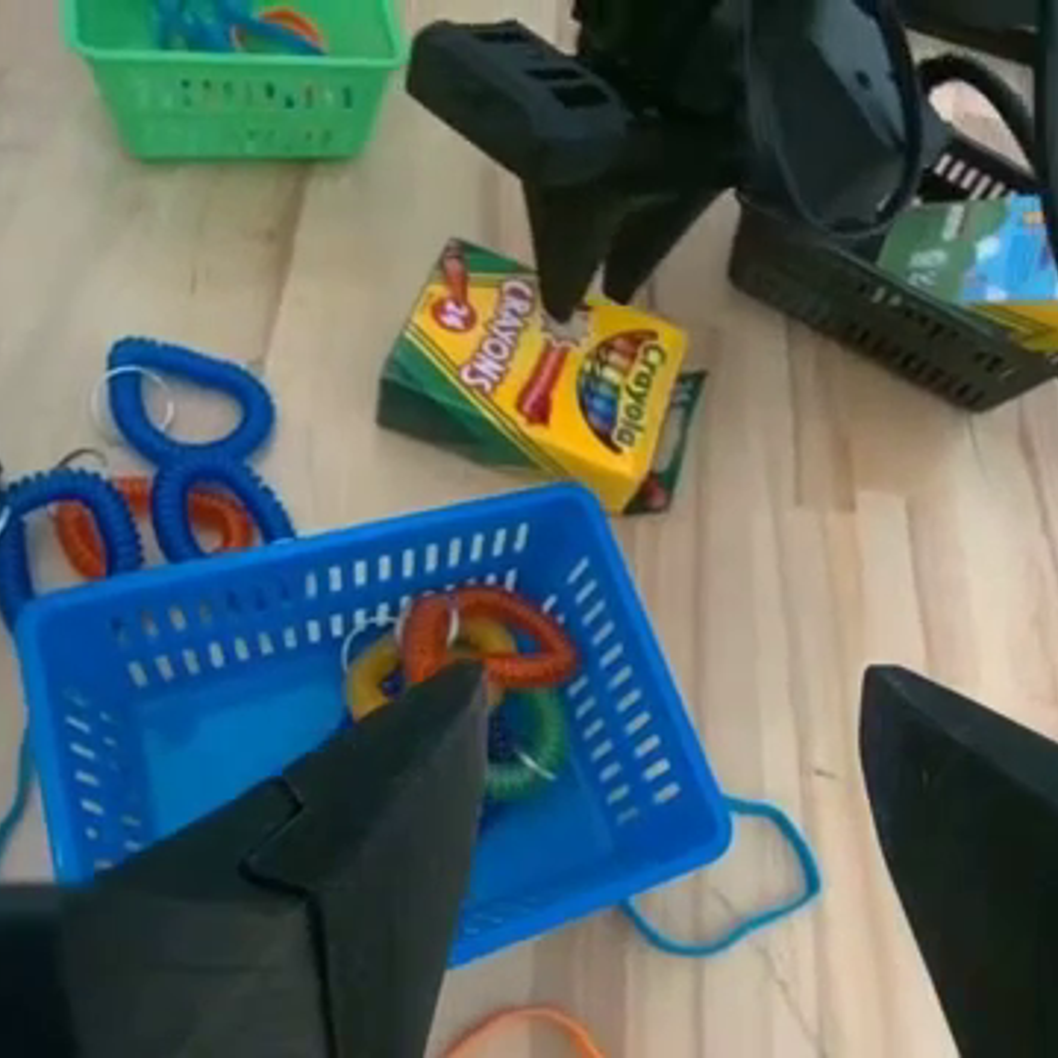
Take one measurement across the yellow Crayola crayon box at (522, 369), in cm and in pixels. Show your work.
Actual size ≈ 11.4 cm
Opposite edges: (406, 326), (687, 431)
Apparent size = √((687 − 406)² + (431 − 326)²) = 300 px
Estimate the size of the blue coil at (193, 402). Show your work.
Actual size ≈ 5.0 cm
Opposite edges: (110, 402), (271, 402)
Apparent size = 271 − 110 = 161 px
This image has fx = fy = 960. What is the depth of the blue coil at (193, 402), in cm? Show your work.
Depth = focal length × actual size ÷ apparent size = 960 × 5.0 ÷ 161 = 29.8 cm
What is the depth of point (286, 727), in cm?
28.2
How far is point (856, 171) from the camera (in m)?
0.276
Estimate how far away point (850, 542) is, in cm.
37.3
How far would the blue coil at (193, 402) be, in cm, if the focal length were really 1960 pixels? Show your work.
Depth = focal length × actual size ÷ apparent size = 1960 × 5.0 ÷ 161 = 60.9 cm
